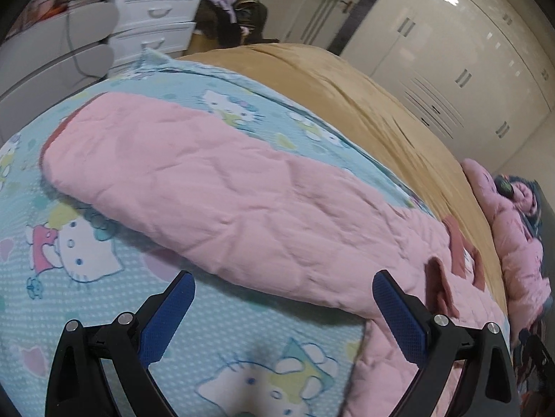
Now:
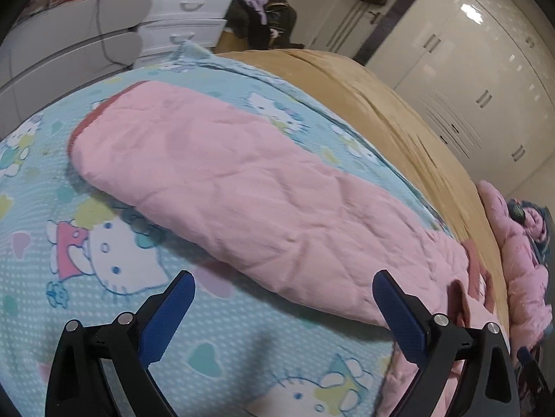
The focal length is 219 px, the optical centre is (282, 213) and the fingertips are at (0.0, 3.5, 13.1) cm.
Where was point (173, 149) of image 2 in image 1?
[121, 150]
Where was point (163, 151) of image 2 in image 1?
[113, 153]
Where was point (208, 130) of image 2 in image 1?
[151, 130]
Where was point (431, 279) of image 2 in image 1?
[402, 258]
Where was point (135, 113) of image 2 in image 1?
[93, 124]
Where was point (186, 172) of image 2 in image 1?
[130, 169]
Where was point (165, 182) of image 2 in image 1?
[112, 180]
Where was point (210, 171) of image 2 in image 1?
[150, 165]
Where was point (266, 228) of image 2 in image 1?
[197, 211]
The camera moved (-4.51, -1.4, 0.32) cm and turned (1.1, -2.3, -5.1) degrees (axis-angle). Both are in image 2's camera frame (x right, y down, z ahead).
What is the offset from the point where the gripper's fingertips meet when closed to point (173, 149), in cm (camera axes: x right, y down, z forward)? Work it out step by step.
Match in image 1: (121, 150)
Lens distortion: too large to triangulate
Depth by eye ≈ 15.4 cm
Right of the camera ≈ -8.7 cm
Down from the camera ≈ -5.1 cm
From the fingertips = (right, down, depth) - fingertips = (-8.7, -5.1, 15.4) - (0.0, 3.5, 13.1) = (-8.7, -8.6, 2.3) cm
Between the fingers? no
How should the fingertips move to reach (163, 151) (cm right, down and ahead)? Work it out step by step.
Match in image 1: (113, 153)
Lens distortion: too large to triangulate
Depth by eye ≈ 15.0 cm
Right of the camera ≈ -9.4 cm
Down from the camera ≈ -4.9 cm
From the fingertips = (right, down, depth) - fingertips = (-9.4, -4.9, 15.0) - (0.0, 3.5, 13.1) = (-9.4, -8.4, 1.9) cm
Between the fingers? no
